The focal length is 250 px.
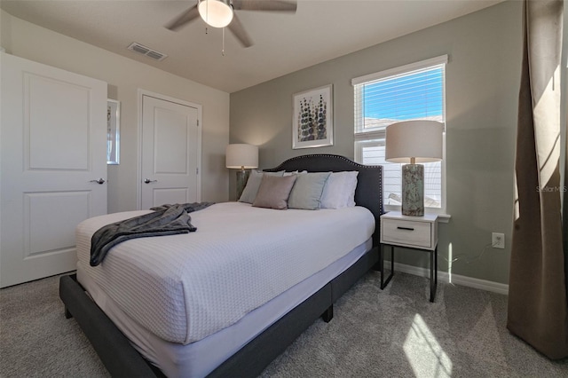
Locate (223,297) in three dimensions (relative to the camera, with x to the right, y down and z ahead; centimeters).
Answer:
(-24, 42, 96)

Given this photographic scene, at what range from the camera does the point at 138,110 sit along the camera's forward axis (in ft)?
10.7

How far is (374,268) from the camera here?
8.66ft

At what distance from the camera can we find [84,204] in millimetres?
2709

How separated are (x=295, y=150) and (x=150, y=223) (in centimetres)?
235

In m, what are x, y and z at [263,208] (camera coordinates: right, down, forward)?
(-0.21, 0.19, 2.52)

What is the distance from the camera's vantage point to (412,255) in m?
2.56

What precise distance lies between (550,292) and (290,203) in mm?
1842

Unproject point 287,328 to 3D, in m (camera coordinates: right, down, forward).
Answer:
(0.02, 0.71, 1.26)

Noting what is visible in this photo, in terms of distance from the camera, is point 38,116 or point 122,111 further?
point 122,111

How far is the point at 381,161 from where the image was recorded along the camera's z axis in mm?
2818

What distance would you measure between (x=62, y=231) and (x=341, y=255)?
2.84 m

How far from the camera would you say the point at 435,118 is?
2459 millimetres

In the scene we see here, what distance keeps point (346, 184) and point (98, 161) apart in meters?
2.77

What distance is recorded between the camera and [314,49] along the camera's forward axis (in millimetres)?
2900

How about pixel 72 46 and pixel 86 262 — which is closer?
pixel 86 262

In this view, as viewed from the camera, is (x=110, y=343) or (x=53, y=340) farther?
(x=53, y=340)

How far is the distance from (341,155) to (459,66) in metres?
1.38

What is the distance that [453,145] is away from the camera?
92.0 inches

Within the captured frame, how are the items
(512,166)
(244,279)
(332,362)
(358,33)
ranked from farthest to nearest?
(358,33) → (512,166) → (332,362) → (244,279)

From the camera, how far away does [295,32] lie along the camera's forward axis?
2576 mm

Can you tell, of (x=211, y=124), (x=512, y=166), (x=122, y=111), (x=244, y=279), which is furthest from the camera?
(x=211, y=124)

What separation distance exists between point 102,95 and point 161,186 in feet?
4.27
